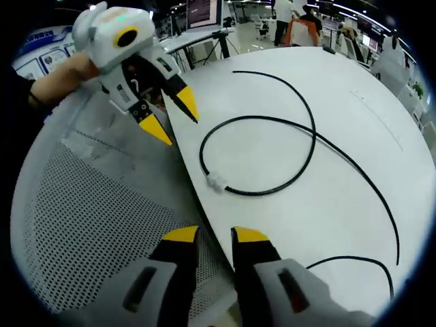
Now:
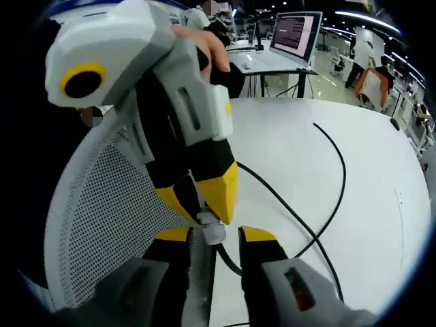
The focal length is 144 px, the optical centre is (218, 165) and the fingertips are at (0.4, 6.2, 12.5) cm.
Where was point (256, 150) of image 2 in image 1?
[205, 108]
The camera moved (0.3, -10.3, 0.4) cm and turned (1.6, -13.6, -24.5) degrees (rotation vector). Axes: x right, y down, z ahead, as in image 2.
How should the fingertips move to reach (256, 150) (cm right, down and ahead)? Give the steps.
Match in image 1: (205, 108)
Lens distortion: too large to triangulate
Estimated depth ~ 34.4 cm
Right of the camera ~ 9.4 cm
Down from the camera ~ -3.5 cm
Offset = (right, down, depth) - fingertips = (9.4, -3.5, 34.4) - (0.4, 6.2, 12.5) = (9.0, -9.7, 21.9) cm
Would closing now pinch that exact spot? no
